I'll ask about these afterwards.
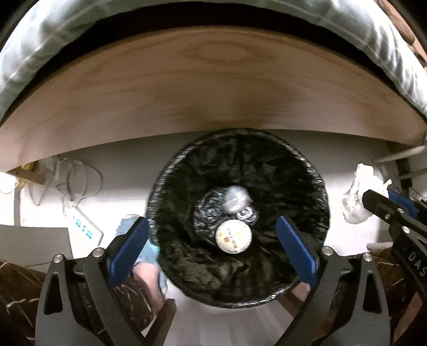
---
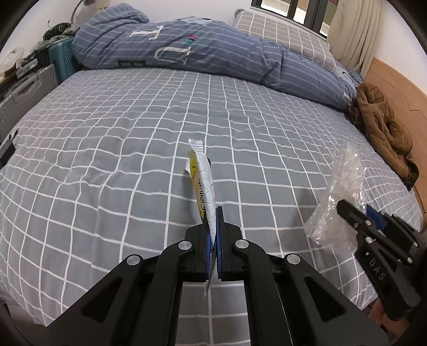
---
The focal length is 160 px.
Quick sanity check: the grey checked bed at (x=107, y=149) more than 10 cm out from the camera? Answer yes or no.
yes
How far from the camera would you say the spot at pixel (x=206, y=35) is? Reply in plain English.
The spot at pixel (x=206, y=35) sits about 48.5 cm away.
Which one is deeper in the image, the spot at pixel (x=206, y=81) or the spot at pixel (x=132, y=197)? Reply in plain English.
The spot at pixel (x=206, y=81) is further away.
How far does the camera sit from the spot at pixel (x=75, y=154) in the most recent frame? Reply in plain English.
Around 21.9 cm.
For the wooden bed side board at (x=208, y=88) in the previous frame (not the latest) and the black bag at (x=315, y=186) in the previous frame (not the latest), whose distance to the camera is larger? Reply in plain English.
The black bag is deeper.
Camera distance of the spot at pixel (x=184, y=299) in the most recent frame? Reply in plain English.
I'd estimate 13.1 cm.
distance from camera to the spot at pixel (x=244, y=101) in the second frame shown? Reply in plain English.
It's roughly 47.2 cm from the lens.
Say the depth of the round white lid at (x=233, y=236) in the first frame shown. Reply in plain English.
I'd say 38.3 cm.
